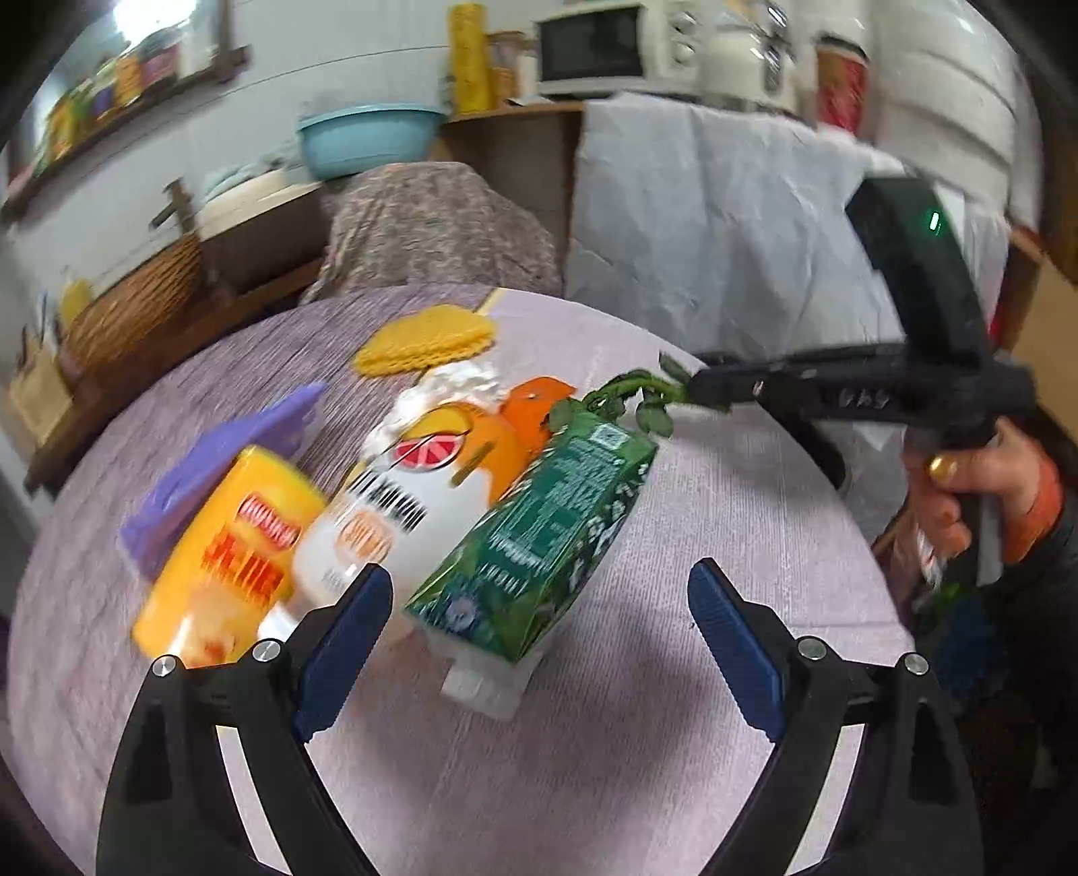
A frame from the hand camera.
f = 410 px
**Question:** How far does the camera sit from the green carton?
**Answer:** About 0.140 meters

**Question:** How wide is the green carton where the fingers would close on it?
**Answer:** About 0.044 meters

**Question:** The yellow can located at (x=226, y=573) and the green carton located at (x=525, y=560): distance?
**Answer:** About 0.123 meters

